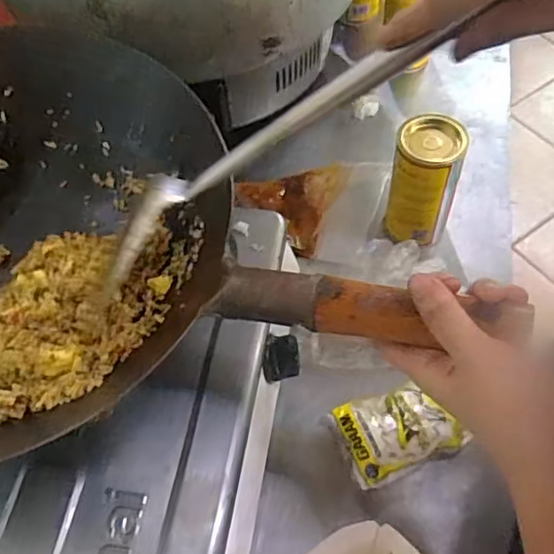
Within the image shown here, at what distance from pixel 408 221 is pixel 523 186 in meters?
1.31

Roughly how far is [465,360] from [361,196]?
421 mm

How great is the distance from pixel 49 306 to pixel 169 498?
17.3 cm

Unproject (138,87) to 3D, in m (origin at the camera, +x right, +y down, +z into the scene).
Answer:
(-0.122, -0.167, 0.516)

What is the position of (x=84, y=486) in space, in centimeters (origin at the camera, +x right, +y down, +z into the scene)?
(-14.6, 15.8, 44.4)

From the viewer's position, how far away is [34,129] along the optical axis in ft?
1.81

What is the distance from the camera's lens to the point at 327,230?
0.69m

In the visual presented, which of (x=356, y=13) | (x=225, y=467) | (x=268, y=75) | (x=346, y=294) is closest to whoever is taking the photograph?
(x=346, y=294)

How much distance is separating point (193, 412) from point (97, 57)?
1.065 feet

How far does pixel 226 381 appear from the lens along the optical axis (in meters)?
0.50

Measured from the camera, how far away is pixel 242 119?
76.2 centimetres

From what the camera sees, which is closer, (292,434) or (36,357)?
(36,357)

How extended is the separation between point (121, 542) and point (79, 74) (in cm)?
39.9

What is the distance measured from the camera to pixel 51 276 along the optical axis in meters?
0.47

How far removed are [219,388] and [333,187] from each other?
0.32m

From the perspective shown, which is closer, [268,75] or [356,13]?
[268,75]

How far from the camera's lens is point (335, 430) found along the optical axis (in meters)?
0.57

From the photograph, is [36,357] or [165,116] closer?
[36,357]

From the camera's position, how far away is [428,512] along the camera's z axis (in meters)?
0.57

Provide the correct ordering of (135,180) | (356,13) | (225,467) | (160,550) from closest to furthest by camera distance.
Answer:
(160,550)
(225,467)
(135,180)
(356,13)

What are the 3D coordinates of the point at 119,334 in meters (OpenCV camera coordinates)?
(-0.117, 0.043, 0.438)

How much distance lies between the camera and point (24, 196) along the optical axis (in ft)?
1.82

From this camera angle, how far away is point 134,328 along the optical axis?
44.4 cm
